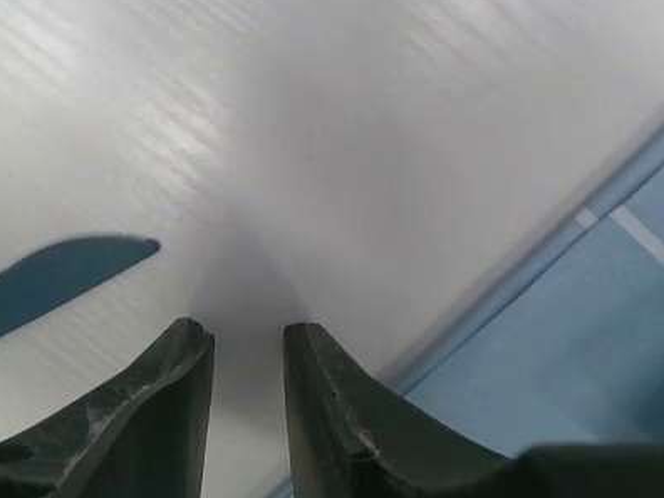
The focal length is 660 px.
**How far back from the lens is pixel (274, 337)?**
That's 145 millimetres.

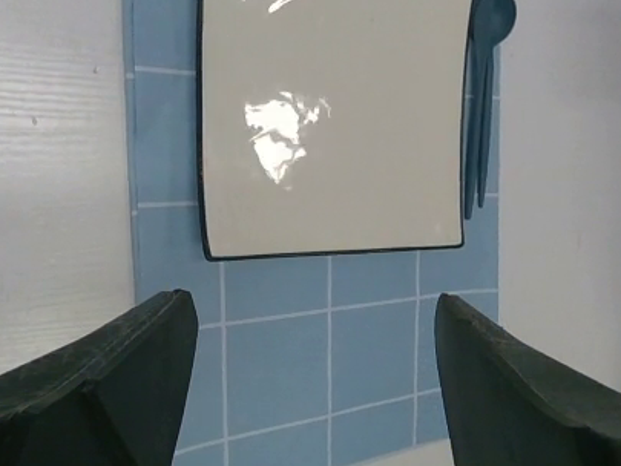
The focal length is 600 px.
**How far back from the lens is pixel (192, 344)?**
That's 148 millimetres.

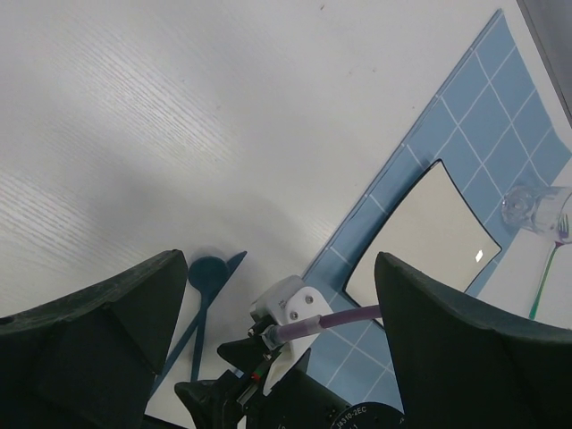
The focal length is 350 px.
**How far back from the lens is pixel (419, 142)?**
That's 454 millimetres.

